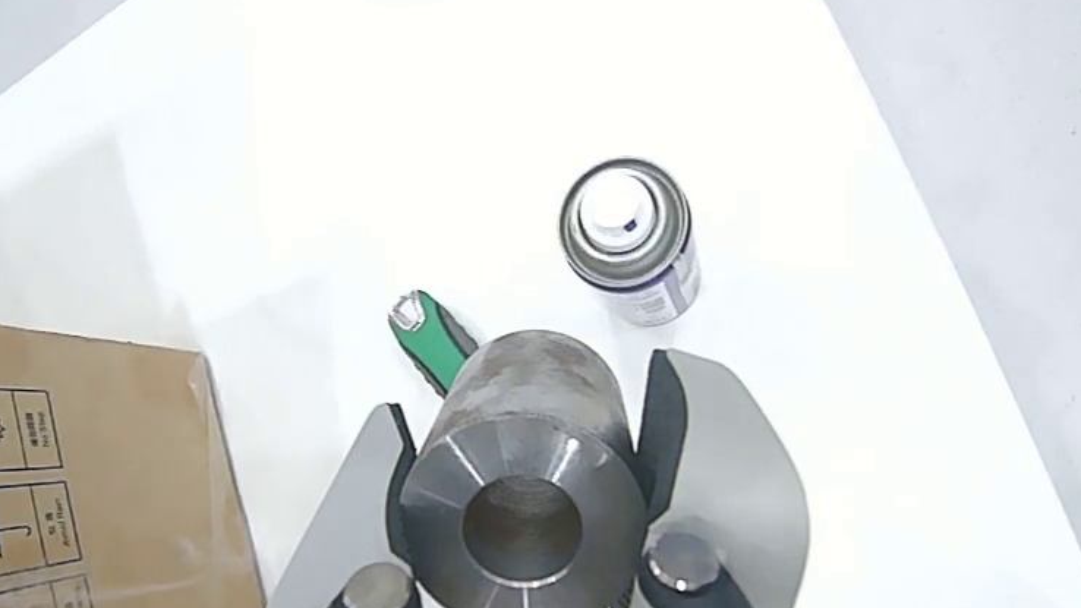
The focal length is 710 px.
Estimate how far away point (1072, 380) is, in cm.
77.8
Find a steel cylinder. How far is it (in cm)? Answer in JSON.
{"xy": [516, 513], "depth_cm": 10.4}
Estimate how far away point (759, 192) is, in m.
0.312
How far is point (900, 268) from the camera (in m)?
0.297
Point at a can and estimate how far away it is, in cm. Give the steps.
Pixel: (629, 239)
Edge pixels: (562, 253), (692, 234)
Apparent span = √((692 − 562)² + (253 − 234)²) = 131 px
Real span ≈ 4.4 cm
Distance from the camera = focal length × real span / apparent span = 710 × 4.4 / 131 = 23.8 cm
